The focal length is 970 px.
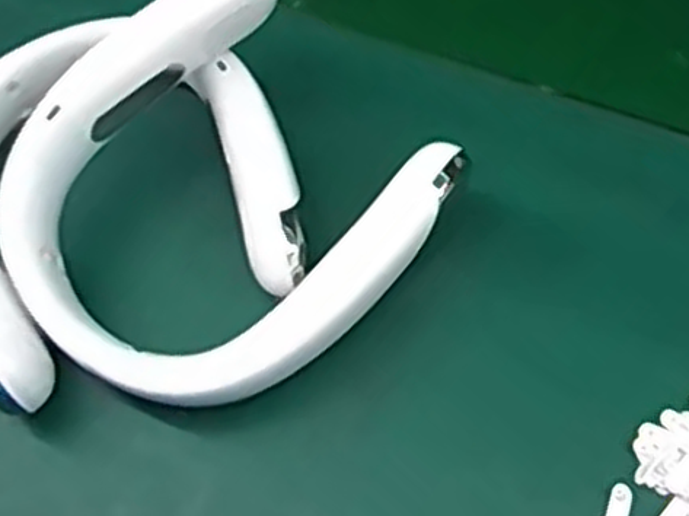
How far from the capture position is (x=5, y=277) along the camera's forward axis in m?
0.506

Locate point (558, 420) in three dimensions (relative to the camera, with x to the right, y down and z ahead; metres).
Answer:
(0.106, 0.080, 0.478)

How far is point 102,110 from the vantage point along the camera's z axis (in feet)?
1.661

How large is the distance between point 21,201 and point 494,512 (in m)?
0.274

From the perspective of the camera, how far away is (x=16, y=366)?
49.3 centimetres

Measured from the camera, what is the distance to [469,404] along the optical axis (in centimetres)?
48.5

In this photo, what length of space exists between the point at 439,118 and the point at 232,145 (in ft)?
0.433

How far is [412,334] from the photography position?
506 millimetres

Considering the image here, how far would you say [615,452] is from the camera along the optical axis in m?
0.466

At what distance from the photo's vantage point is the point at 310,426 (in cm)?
49.0

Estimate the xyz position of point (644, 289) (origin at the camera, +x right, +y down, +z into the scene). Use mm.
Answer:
(162, 17, 510)

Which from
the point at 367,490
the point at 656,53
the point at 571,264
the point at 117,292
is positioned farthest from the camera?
the point at 656,53

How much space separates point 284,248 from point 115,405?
0.115 m

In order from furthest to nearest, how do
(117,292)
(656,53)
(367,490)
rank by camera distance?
(656,53), (117,292), (367,490)

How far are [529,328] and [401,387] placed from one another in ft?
0.244

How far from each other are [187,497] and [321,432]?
70 millimetres

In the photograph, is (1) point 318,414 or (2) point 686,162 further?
(2) point 686,162

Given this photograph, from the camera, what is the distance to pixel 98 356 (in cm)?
48.5

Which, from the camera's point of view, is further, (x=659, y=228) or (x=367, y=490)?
(x=659, y=228)

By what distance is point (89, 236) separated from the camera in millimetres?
564

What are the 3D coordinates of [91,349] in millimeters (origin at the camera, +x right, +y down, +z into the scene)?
(-120, 42, 486)

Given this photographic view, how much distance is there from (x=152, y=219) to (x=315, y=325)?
0.170 metres
